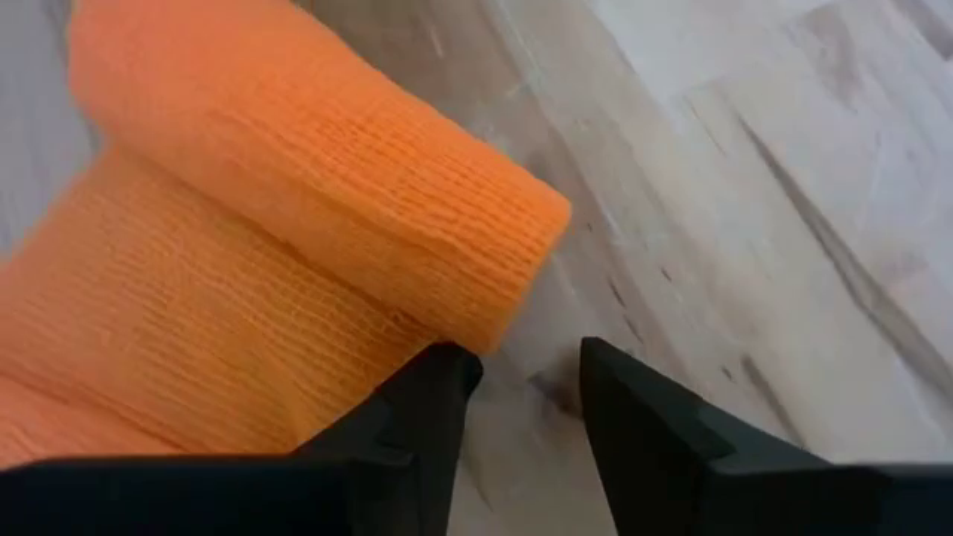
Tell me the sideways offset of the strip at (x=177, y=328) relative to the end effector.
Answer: 8 centimeters to the left
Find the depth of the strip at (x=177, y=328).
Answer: 10 centimeters
